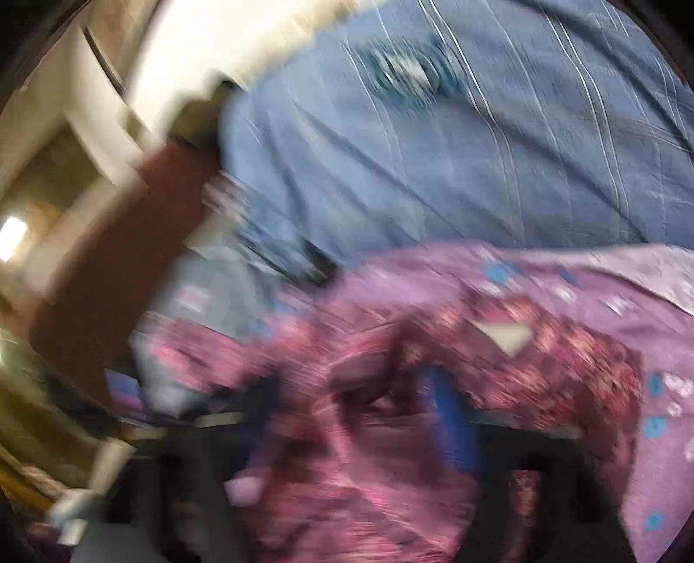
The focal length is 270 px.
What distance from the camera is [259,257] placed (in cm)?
55.9

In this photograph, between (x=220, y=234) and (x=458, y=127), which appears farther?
(x=220, y=234)

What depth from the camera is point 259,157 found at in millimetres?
489

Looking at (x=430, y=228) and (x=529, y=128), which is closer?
(x=529, y=128)

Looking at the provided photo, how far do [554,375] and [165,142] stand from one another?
0.97 m

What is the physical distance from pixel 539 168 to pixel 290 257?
1.574ft

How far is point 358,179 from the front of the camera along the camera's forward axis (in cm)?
40.1

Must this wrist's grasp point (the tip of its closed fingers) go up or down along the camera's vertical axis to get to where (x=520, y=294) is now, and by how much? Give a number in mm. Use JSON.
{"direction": "up", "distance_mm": 36}

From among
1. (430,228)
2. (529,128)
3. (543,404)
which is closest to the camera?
(543,404)

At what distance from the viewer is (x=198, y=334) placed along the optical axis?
46.8 centimetres

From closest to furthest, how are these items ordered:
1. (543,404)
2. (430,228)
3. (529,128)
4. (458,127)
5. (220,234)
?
1. (543,404)
2. (529,128)
3. (458,127)
4. (430,228)
5. (220,234)

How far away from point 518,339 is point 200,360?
1.646 ft

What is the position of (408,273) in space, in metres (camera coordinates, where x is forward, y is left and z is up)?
(0.396, -0.088, 0.032)

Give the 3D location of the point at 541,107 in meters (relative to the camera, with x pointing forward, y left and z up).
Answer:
(0.193, -0.227, 0.221)

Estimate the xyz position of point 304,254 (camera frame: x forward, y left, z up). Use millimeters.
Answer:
(532, 91, 80)

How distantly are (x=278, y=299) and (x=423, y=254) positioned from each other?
0.29 m

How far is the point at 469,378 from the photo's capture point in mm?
240

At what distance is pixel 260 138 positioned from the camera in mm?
465

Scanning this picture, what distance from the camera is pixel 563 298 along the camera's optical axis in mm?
232

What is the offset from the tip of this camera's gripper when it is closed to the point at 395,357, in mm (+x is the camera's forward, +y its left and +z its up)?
(174, -53, -38)

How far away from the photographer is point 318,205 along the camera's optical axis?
0.47 metres

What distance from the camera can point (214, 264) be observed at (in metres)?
0.57

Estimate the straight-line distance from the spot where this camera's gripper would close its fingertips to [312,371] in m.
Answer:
0.22

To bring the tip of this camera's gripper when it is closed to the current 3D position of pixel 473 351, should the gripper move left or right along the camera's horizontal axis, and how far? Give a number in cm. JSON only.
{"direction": "right", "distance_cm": 13.0}

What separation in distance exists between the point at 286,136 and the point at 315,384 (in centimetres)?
43.2

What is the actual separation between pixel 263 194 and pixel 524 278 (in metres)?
0.51

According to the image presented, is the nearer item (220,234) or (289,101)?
(289,101)
